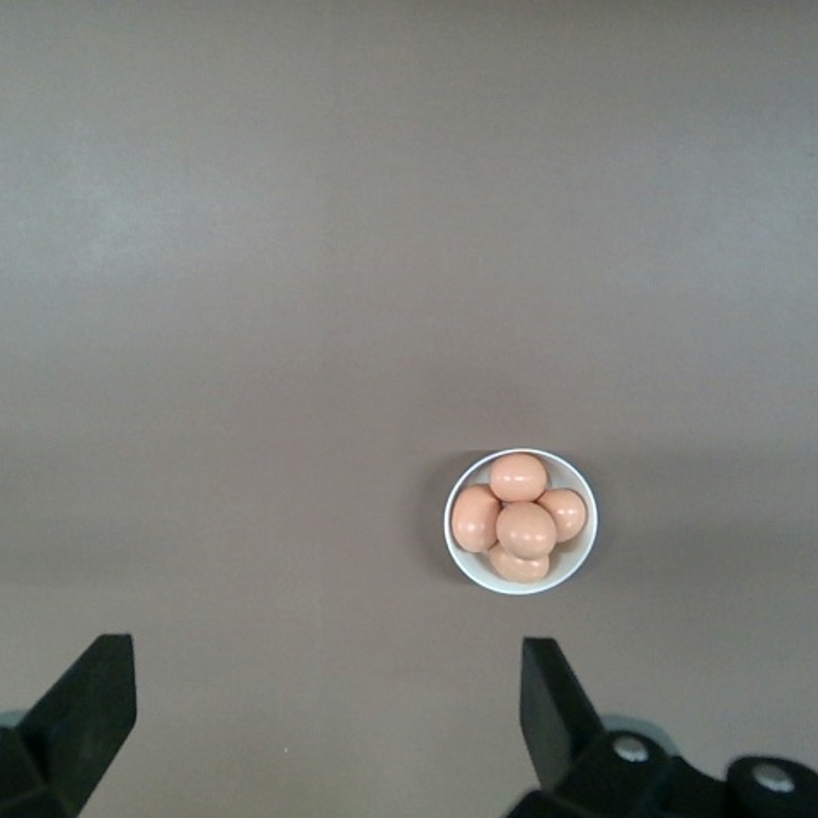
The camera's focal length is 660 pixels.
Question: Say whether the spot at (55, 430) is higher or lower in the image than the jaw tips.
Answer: higher

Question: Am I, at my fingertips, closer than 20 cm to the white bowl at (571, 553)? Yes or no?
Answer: no

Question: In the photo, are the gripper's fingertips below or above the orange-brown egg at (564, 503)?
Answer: below

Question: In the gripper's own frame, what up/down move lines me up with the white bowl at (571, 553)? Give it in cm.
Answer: down 9.2 cm

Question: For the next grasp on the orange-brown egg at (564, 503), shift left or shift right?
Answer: right

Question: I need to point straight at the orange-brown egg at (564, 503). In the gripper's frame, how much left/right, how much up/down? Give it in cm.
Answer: right 15.9 cm; down 5.1 cm

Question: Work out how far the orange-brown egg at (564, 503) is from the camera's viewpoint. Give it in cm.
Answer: 50.8 cm

